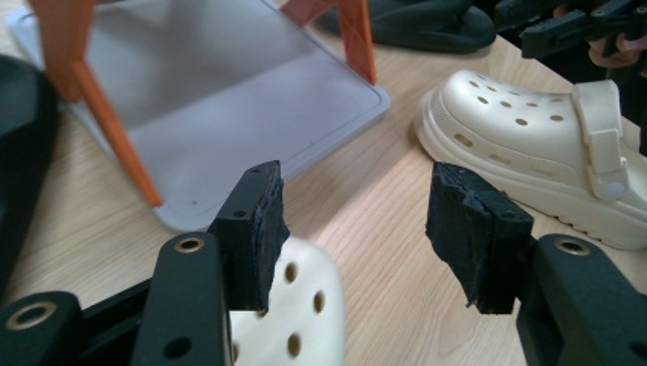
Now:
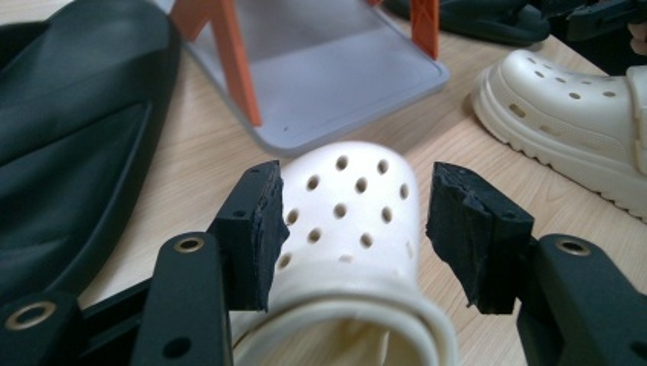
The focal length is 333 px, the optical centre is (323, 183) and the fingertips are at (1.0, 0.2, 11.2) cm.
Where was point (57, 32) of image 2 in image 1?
out of view
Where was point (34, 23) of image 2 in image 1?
out of view
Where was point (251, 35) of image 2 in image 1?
[153, 83]
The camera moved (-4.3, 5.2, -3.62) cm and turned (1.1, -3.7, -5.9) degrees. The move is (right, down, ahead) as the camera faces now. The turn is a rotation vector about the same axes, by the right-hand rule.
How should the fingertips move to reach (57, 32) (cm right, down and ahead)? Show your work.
Same point in image 1: out of view, so can't triangulate
Depth ≈ 23.2 cm
Right of the camera ≈ -18.8 cm
Down from the camera ≈ -10.6 cm
Offset = (right, down, depth) - fingertips = (-18.8, -10.6, 23.2) - (1.0, 0.2, 11.2) = (-19.8, -10.8, 12.0) cm
Between the fingers? no
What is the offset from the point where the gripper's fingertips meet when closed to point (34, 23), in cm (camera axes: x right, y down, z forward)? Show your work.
Same point in image 1: out of view, so can't triangulate
Depth ≈ 22.5 cm
Right of the camera ≈ -19.8 cm
Down from the camera ≈ -10.9 cm
Offset = (right, down, depth) - fingertips = (-19.8, -10.9, 22.5) - (1.0, 0.2, 11.2) = (-20.8, -11.1, 11.3) cm
Between the fingers? no
